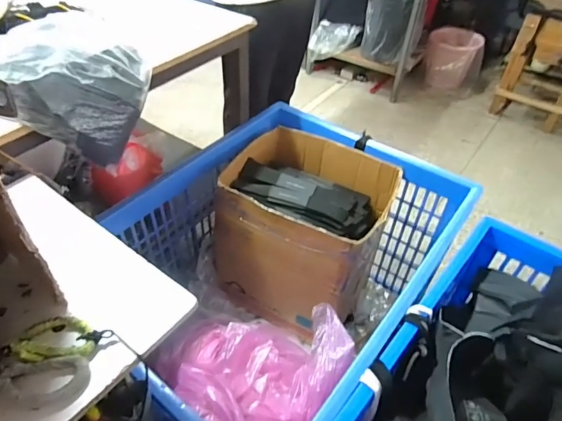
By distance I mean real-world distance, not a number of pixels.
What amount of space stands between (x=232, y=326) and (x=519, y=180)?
4.993ft

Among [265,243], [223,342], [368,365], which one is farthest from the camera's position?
[265,243]

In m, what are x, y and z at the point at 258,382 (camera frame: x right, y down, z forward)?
(-0.047, 0.358, 0.867)

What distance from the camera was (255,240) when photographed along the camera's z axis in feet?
3.371

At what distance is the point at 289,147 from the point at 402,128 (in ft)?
3.318

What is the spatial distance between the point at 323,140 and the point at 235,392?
0.690 m

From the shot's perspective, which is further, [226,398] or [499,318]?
[499,318]

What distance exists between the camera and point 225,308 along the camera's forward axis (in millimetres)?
1150

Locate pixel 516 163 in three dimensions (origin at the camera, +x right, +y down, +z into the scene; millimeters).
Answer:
(1045, -211, 1916)

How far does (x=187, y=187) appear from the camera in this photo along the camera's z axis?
1058 mm

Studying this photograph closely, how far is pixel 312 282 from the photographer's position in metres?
1.015

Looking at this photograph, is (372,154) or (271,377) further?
(372,154)

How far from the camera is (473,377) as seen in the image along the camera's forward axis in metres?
0.702

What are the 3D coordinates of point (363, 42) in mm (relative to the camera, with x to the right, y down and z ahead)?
(412, -844, 2120)

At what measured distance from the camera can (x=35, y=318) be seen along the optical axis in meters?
0.511

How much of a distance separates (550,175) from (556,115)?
0.253 metres

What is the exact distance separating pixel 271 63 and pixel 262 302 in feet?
2.298

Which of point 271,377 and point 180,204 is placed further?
point 180,204

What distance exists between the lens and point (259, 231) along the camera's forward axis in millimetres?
1003

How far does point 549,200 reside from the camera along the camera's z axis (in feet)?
5.879

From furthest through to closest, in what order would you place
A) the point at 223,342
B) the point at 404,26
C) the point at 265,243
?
the point at 404,26 → the point at 265,243 → the point at 223,342

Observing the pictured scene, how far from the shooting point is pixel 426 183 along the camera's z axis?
3.560ft

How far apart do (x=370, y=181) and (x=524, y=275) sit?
0.428 metres
